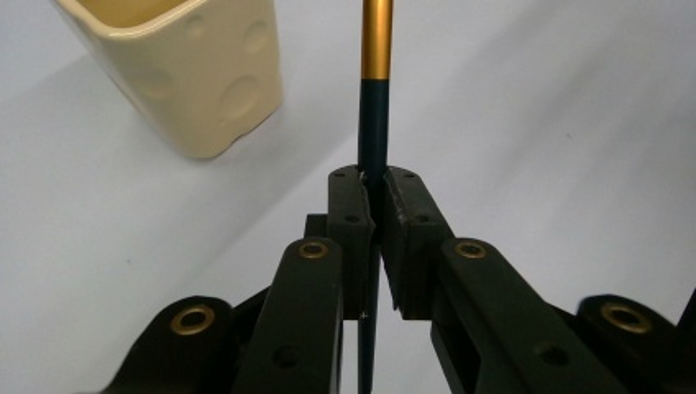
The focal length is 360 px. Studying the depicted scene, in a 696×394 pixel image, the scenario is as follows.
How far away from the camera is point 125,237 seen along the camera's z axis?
209mm

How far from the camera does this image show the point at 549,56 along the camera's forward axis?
0.950 feet

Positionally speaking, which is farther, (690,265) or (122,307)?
(690,265)

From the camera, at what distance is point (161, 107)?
0.546 ft

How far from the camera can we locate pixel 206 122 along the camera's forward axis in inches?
7.44

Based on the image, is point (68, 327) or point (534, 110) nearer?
point (68, 327)

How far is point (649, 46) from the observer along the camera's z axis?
0.997 feet

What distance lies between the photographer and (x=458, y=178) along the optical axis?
0.799ft

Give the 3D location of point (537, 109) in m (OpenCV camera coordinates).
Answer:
(0.144, -0.067, 0.270)

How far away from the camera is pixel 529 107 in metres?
0.270

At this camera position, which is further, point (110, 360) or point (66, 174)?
point (66, 174)

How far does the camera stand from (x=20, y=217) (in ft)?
0.680

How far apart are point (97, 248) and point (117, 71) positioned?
4.38 inches

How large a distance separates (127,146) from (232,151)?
2.63 inches

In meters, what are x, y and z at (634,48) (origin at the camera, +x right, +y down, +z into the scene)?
(0.245, -0.127, 0.302)

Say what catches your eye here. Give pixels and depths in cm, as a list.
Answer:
- cup wall [197, 81]: 16.3 cm
- paintbrush [375, 105]: 8.6 cm

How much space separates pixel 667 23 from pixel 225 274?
0.421 meters

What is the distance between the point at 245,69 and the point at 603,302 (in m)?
0.176
